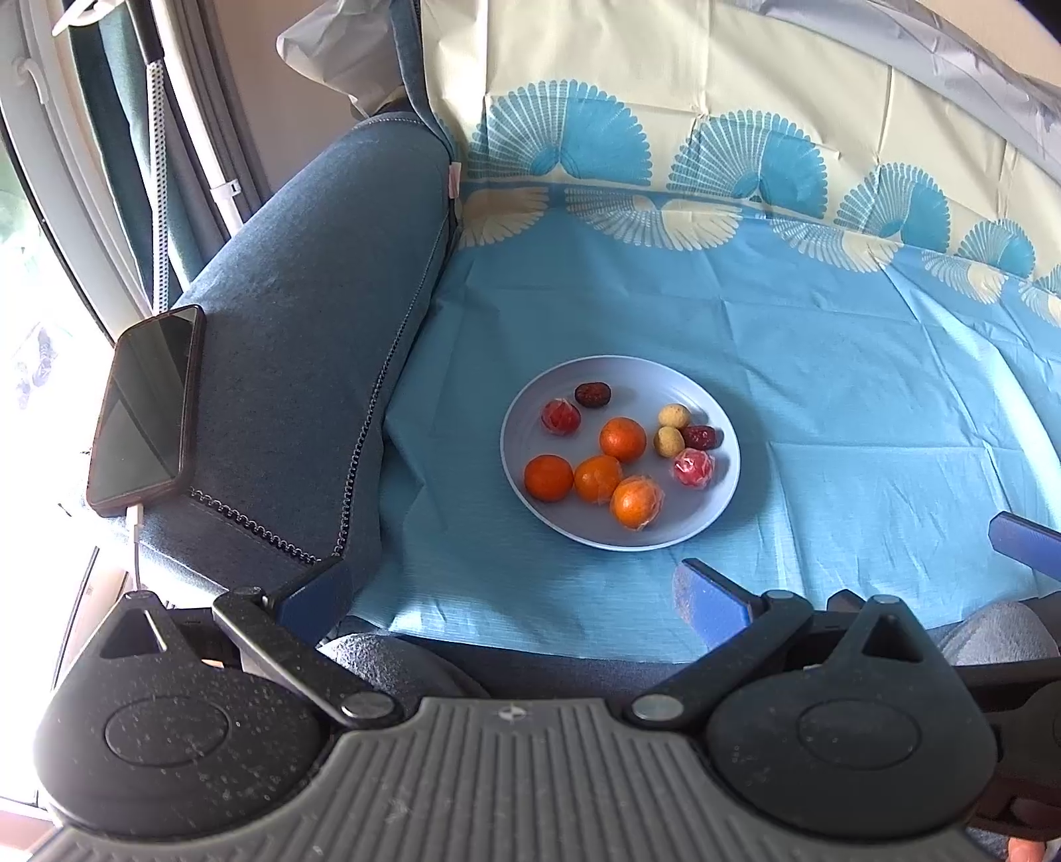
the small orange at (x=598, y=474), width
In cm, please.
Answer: 3.5
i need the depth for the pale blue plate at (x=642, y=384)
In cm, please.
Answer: 43.8
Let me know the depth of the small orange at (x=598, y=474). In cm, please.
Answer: 35.7
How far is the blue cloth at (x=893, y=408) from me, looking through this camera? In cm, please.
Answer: 41.6
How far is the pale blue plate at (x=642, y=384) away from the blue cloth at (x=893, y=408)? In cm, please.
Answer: 29.1
